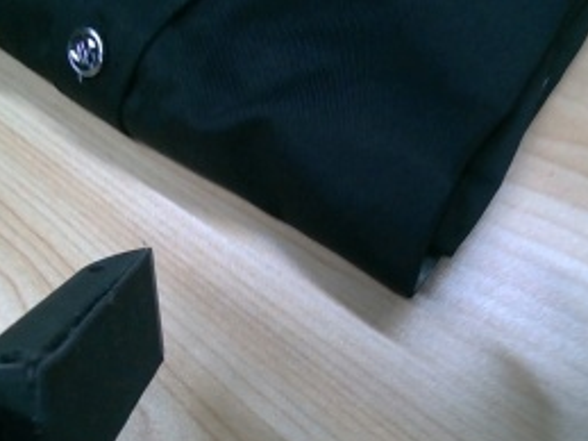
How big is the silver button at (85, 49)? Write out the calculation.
Physical span ≈ 1.2 cm
Edges: (85, 28), (85, 78)
Span in pixels = 78 - 28 = 50 px
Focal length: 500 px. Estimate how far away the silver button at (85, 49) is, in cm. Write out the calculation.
Distance = focal length · physical span / span in pixels = 500 · 1.2 / 50 = 12.0 cm
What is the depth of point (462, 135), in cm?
11.8
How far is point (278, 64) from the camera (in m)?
0.12
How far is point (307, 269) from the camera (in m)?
0.12
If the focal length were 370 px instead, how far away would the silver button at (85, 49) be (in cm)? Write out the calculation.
Distance = focal length · physical span / span in pixels = 370 · 1.2 / 50 = 8.9 cm
